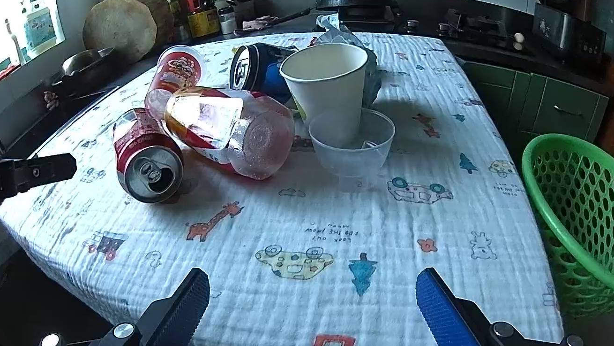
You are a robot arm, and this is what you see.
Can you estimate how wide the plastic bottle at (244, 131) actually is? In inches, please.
It's about 2.3 inches across.
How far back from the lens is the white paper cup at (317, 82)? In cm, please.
I'd say 20.8 centimetres.
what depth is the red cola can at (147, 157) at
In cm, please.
Depth: 20.7 centimetres.
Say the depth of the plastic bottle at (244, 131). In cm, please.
It's 20.3 centimetres away.
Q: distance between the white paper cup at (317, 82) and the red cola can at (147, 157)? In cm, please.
It's about 14.7 centimetres.
